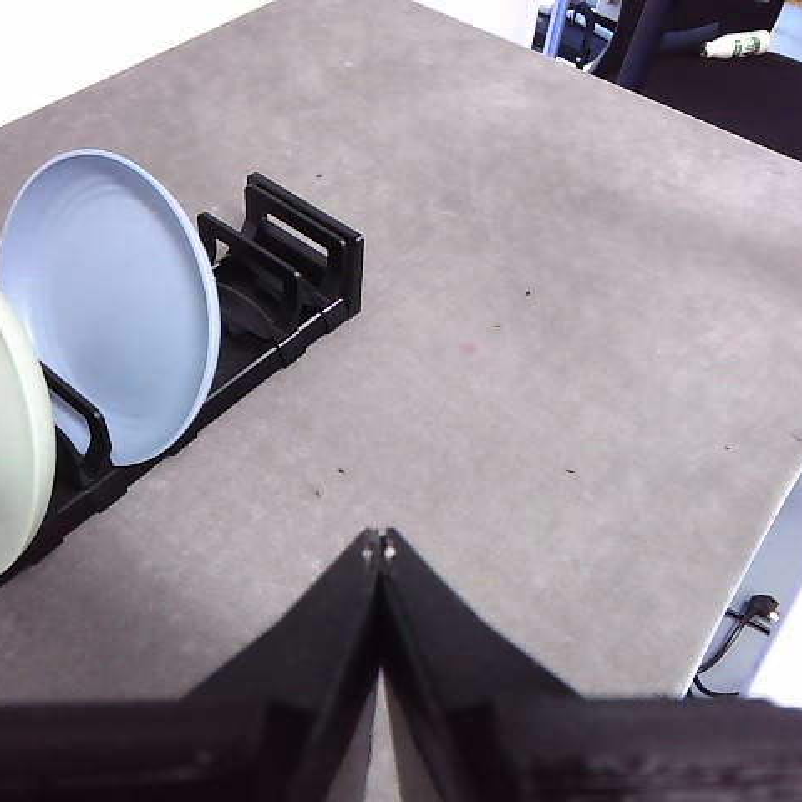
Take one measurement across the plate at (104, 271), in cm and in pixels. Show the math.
Physical size ≈ 18.7 cm
Edge pixels: (37, 172), (196, 411)
Size in pixels = sqrt((196 - 37)^2 + (411 - 172)^2) = 287 px
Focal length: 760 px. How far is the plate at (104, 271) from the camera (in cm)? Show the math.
Distance = focal length * physical size / size in pixels = 760 * 18.7 / 287 = 49.5 cm
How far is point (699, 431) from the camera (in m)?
0.570
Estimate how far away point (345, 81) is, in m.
0.857
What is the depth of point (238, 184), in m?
0.729
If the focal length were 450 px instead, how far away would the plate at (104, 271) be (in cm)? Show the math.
Distance = focal length * physical size / size in pixels = 450 * 18.7 / 287 = 29.3 cm
